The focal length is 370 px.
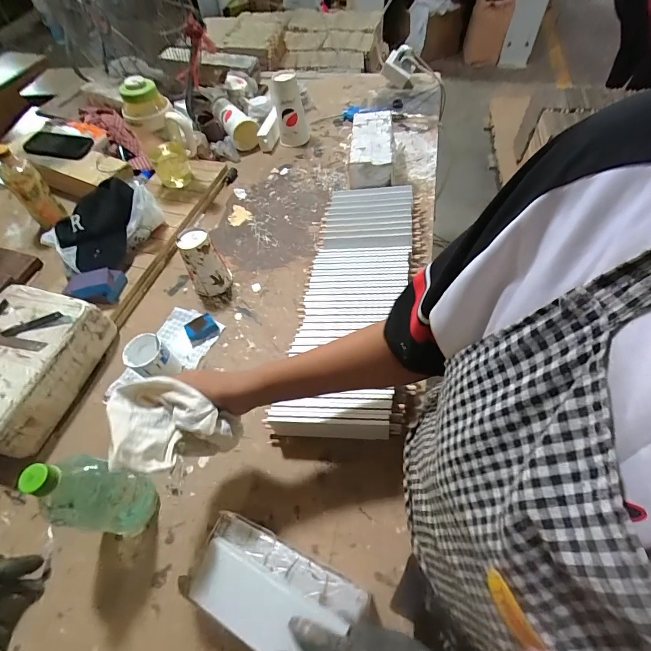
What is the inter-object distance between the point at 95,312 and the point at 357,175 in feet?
1.980

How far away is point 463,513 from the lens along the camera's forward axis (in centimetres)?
25.4

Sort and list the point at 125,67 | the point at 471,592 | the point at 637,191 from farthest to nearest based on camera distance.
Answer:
the point at 125,67 > the point at 471,592 > the point at 637,191

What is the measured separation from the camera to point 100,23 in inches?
44.85

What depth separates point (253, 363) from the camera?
0.681 meters

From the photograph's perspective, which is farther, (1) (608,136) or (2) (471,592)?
(2) (471,592)

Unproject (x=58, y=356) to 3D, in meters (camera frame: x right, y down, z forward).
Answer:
(-0.451, 0.052, 0.629)

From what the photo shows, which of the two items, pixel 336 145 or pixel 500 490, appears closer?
pixel 500 490

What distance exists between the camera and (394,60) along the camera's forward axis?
3.955 ft

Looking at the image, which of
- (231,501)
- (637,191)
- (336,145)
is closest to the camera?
(637,191)

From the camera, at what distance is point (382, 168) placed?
839 millimetres

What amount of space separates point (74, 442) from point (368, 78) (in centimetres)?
148.6

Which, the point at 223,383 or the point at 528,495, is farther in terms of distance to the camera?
the point at 223,383

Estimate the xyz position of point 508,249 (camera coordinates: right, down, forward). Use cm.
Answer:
(12.5, -5.2, 25.4)

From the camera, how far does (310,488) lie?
0.542 meters

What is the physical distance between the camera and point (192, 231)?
0.722 metres

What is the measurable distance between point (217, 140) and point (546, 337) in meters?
1.142

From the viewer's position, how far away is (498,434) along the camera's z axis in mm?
233

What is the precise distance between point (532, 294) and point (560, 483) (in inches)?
4.20

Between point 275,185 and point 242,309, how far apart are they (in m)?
0.433

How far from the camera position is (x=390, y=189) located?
0.841m

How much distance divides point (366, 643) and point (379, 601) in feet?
0.399

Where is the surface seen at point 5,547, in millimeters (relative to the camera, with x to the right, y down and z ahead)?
(-467, 324, 542)
